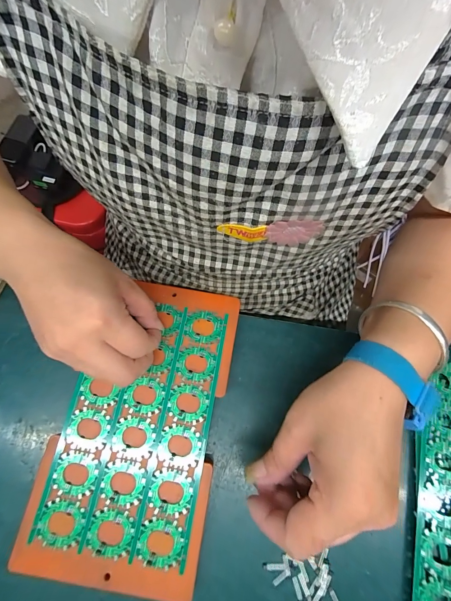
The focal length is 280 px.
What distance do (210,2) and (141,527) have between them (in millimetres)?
329

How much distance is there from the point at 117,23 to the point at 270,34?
0.234 feet

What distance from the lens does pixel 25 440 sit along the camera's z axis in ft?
0.808

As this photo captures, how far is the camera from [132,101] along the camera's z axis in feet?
0.459

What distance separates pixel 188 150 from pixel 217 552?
29.5cm

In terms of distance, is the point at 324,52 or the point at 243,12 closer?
the point at 324,52

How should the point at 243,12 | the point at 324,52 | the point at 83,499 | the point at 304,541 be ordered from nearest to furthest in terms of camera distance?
the point at 324,52 < the point at 243,12 < the point at 304,541 < the point at 83,499

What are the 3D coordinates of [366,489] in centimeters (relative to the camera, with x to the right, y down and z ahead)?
(7.4, 10.0, 14.7)

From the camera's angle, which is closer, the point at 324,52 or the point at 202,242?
the point at 324,52

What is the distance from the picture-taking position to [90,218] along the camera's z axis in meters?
0.614

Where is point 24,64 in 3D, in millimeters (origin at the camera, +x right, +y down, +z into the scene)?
(-112, -132, 155)

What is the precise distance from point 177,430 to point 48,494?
11.1 cm

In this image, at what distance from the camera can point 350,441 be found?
0.160 m

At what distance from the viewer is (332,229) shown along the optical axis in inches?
7.69

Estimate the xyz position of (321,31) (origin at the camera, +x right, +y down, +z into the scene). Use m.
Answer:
(0.034, -0.097, 0.100)

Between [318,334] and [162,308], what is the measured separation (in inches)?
6.06

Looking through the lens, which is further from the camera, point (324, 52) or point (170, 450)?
point (170, 450)

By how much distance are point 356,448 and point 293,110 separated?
0.175 m

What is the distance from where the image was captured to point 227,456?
0.246 meters

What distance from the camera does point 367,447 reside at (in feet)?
0.513

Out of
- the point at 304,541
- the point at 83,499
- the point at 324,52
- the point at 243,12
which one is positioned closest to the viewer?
the point at 324,52

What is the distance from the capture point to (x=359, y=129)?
0.115 metres

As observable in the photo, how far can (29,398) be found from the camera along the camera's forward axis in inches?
10.11
